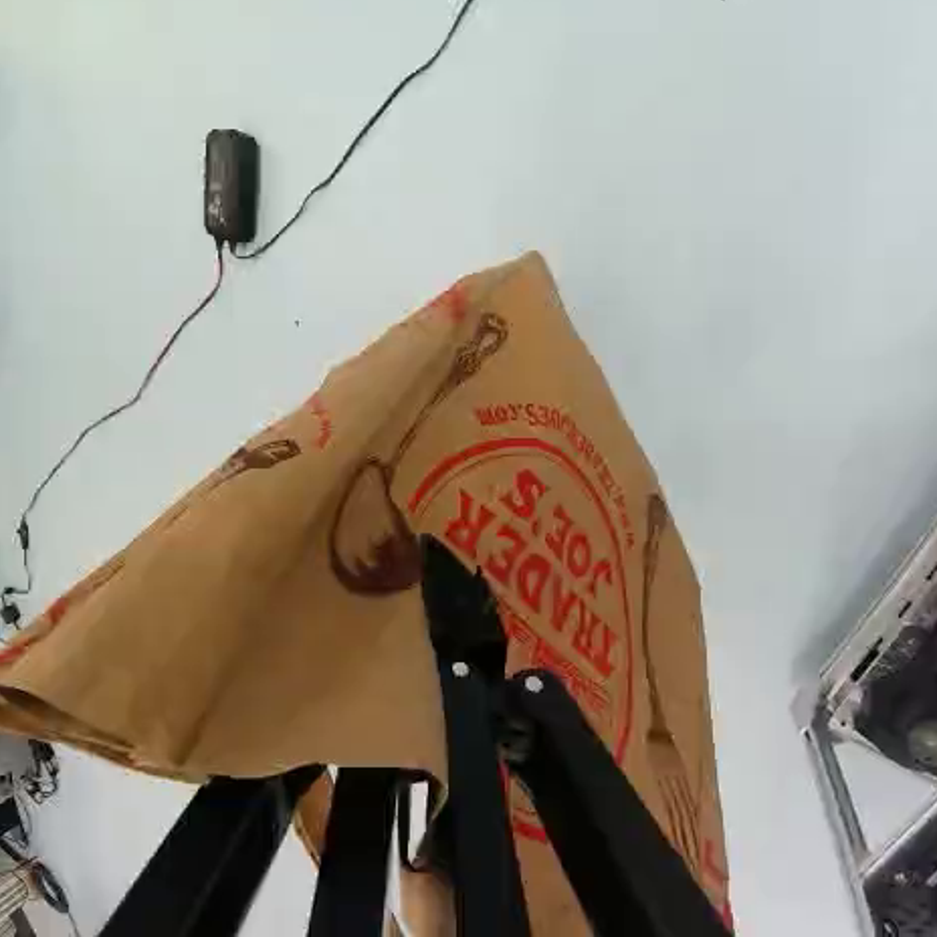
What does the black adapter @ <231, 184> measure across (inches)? 3.7 inches
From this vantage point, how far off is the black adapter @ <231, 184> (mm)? 861 millimeters
